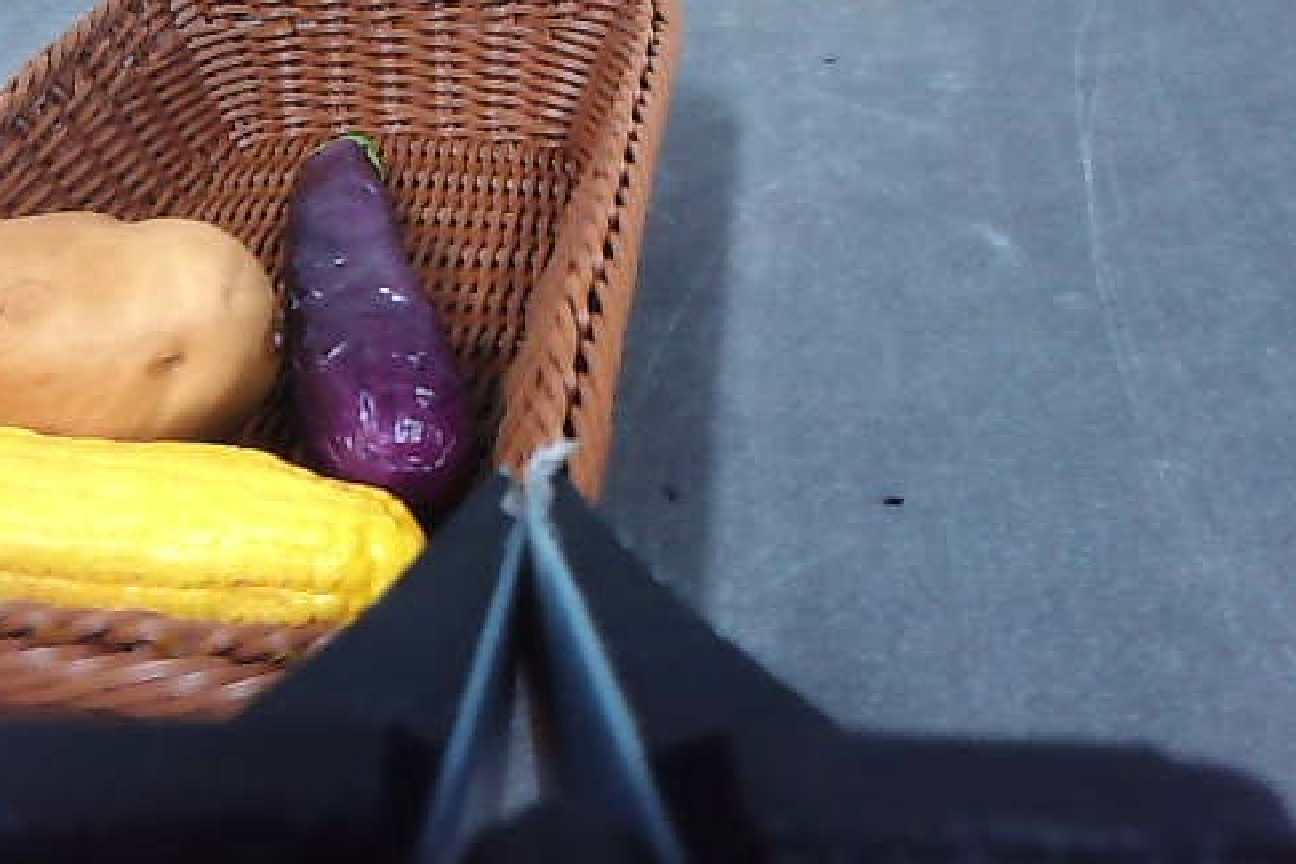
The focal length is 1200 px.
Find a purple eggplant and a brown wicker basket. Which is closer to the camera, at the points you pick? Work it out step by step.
Purple eggplant: at (374, 380), depth ≈ 25.3 cm
Brown wicker basket: at (510, 81), depth ≈ 41.0 cm
Compare the depths: 25.3 < 41.0
Answer: purple eggplant
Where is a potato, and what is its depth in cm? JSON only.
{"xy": [108, 326], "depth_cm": 25.1}
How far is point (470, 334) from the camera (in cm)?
32.7
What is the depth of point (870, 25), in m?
0.51
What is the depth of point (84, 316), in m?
0.25
